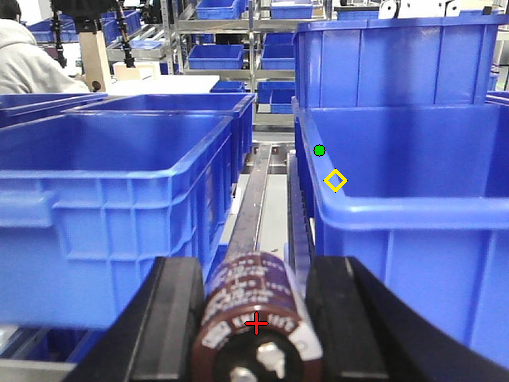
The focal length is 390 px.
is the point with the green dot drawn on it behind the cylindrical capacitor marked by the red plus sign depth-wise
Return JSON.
{"estimate": true}
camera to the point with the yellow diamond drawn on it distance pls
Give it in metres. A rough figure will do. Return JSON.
{"estimate_m": 0.31}
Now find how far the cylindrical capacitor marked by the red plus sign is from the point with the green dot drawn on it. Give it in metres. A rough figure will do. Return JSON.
{"estimate_m": 0.33}
